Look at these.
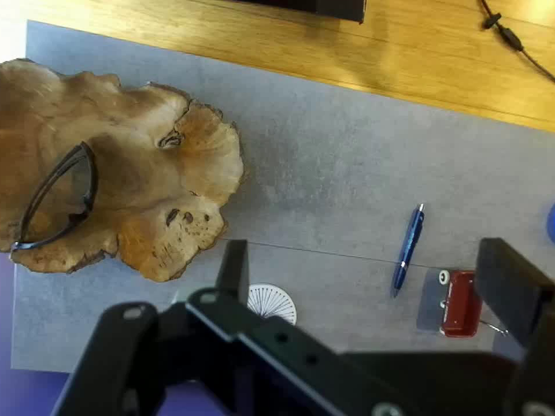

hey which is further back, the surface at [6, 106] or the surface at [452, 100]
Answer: surface at [452, 100]
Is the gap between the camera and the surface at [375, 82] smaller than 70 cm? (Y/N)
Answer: N
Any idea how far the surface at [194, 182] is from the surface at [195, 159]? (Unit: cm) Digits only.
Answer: 2.9
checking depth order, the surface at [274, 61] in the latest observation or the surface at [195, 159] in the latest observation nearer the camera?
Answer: surface at [195, 159] in the latest observation
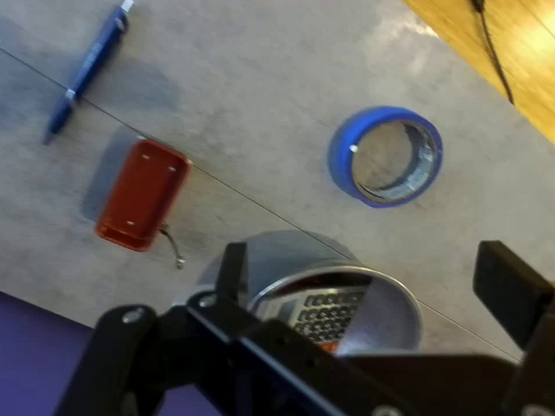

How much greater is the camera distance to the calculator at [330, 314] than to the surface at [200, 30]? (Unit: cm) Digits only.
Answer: 9.3
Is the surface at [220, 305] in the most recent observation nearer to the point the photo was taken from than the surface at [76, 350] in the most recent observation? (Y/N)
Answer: Y
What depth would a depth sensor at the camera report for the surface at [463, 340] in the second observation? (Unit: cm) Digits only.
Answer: 54.2
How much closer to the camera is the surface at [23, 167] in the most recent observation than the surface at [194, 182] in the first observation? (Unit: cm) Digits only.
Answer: 13.4
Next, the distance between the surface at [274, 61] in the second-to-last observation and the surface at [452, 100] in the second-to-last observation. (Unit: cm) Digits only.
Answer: 60.2
